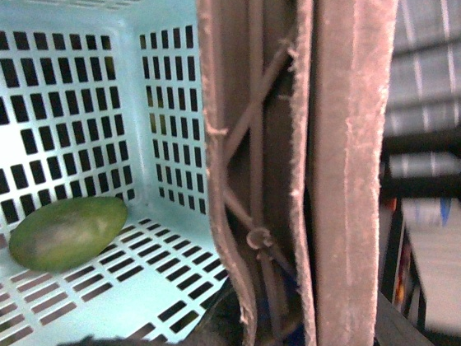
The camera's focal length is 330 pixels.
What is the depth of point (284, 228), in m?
0.075
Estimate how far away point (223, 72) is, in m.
0.069
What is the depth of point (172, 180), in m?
0.347
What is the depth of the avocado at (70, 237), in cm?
30.0
